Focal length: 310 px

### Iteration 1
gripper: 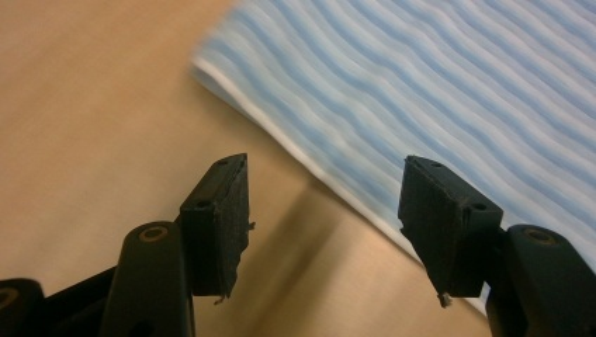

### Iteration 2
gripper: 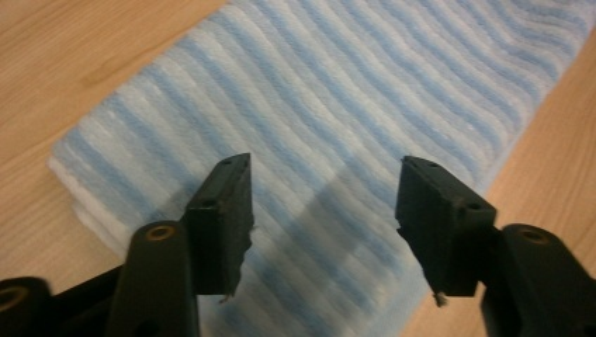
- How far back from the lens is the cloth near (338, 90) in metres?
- About 0.153 meters.
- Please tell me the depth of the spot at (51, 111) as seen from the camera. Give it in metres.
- About 0.139 meters.
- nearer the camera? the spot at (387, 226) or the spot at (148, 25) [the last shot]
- The spot at (387, 226).
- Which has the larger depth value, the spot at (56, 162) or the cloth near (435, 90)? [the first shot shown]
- The cloth near (435, 90).
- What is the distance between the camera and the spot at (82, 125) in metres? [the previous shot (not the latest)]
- About 0.150 meters.
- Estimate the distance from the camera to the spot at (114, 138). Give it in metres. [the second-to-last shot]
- About 0.150 meters.
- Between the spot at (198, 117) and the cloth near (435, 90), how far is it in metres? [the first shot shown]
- About 0.130 meters.
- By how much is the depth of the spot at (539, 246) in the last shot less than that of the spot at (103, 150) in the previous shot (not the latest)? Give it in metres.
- 0.084 meters.
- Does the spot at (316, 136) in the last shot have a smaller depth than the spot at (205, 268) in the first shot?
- No.
